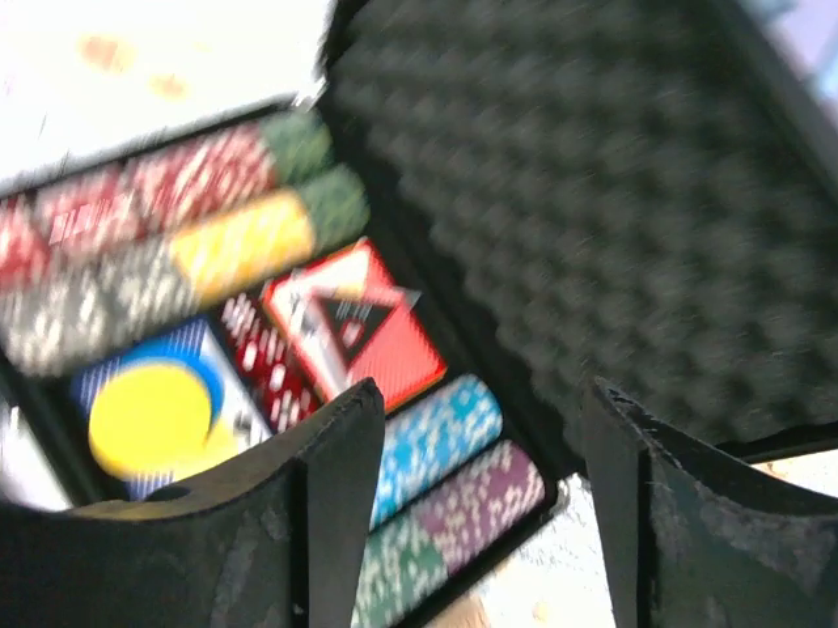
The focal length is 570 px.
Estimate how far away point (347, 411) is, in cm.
11.5
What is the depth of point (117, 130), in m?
0.336
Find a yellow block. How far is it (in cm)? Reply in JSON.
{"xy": [231, 251], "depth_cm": 29.1}
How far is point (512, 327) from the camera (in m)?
0.322
